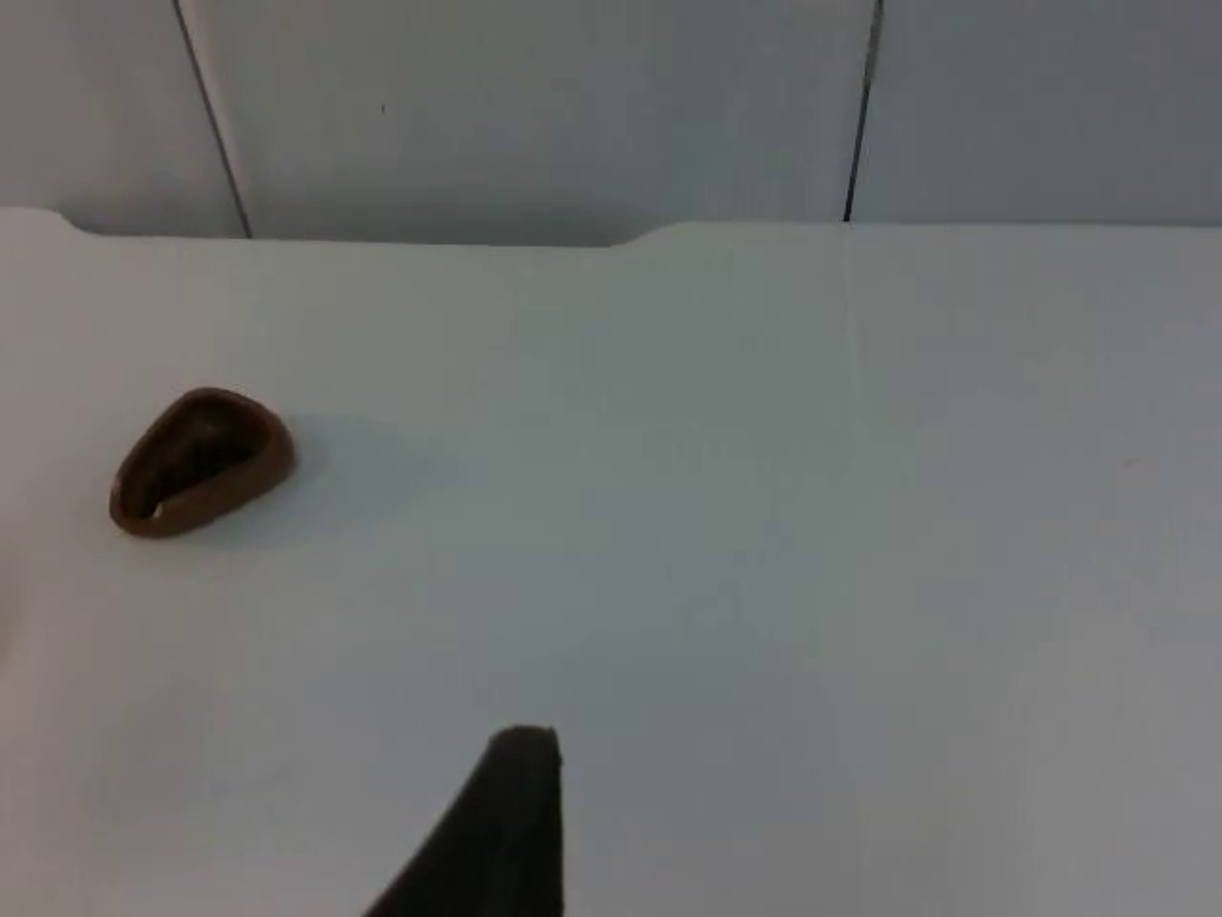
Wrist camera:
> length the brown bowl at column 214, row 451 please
9.0 centimetres
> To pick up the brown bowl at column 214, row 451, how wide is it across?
6.2 centimetres
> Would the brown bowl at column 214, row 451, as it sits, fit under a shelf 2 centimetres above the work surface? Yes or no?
No
